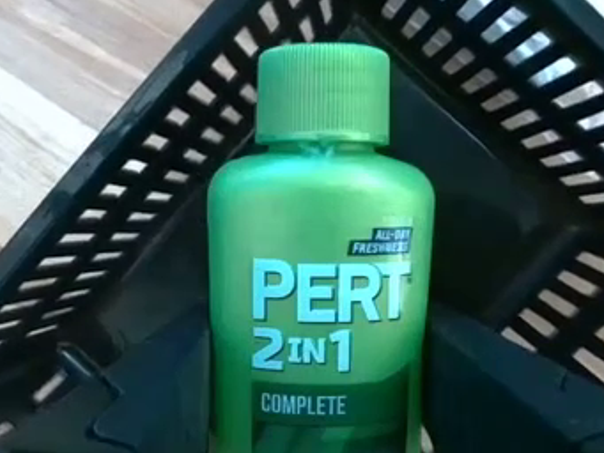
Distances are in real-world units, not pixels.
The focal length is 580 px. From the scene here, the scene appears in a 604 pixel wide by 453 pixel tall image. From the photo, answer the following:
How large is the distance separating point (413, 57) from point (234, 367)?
0.098 meters

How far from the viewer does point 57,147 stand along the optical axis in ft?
0.517

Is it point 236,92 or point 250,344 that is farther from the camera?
point 236,92

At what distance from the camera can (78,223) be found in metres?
0.114

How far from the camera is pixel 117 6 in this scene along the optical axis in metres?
0.154

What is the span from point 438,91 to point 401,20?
0.075 ft

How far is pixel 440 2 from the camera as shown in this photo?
0.122 metres

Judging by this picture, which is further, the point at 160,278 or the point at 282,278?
the point at 160,278

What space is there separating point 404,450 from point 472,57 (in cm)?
8.7

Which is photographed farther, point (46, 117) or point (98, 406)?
point (46, 117)

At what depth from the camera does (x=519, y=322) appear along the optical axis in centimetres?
15.1

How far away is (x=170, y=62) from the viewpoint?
101 mm

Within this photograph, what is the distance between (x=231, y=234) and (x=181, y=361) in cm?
2.0

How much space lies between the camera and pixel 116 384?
7.0cm

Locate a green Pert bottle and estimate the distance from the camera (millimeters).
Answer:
(309, 278), 83 millimeters

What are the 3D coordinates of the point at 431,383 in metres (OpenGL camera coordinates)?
(0.021, -0.025, -0.094)

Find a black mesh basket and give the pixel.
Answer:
(539, 241)

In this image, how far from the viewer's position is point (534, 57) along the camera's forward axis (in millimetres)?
117

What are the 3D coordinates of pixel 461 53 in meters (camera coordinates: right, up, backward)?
(0.037, 0.040, -0.135)
